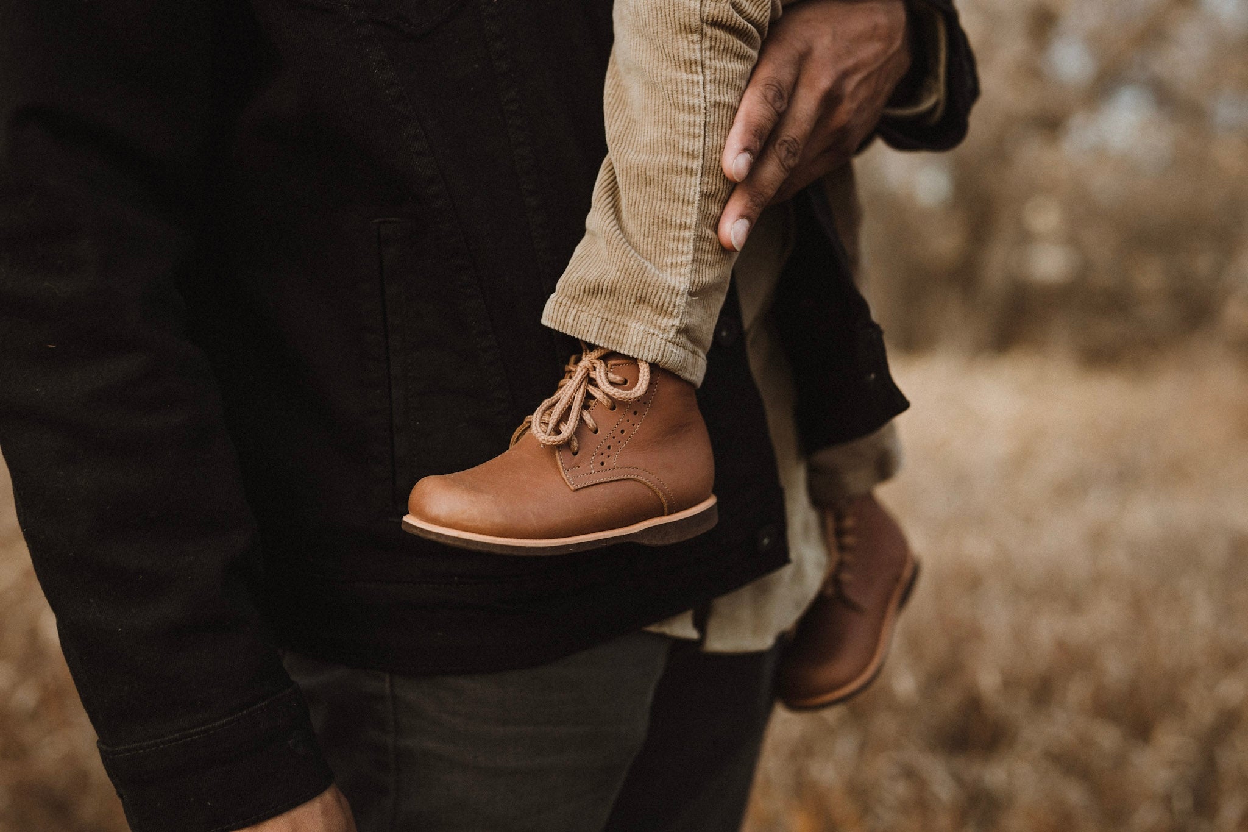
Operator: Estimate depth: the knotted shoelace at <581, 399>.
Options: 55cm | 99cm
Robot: 55cm
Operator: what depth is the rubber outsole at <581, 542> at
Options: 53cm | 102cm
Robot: 53cm
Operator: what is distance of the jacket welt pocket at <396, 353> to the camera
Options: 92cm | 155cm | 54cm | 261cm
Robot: 54cm
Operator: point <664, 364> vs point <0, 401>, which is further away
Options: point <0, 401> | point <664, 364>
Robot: point <664, 364>
